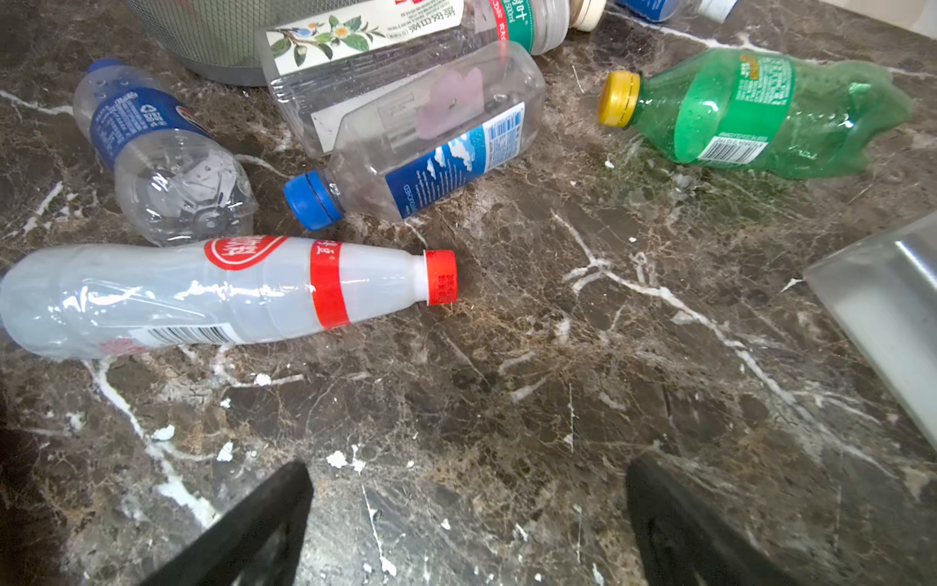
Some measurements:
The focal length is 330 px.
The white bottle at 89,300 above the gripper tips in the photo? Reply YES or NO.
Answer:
YES
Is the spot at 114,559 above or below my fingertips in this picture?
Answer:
below
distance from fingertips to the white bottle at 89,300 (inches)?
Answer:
approximately 7.1 in
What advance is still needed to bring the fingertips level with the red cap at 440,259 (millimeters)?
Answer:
approximately 111 mm
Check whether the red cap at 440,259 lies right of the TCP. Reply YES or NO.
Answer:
NO
